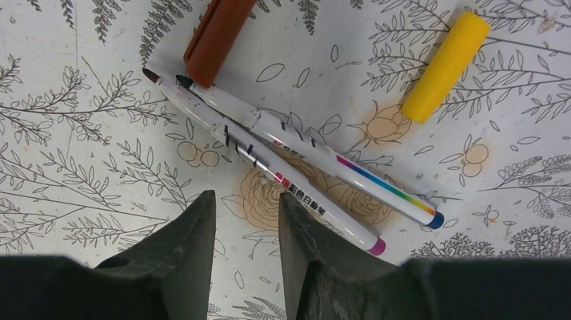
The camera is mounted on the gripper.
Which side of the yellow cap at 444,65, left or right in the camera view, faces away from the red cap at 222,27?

right

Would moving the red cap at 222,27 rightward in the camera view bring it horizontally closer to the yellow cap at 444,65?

yes

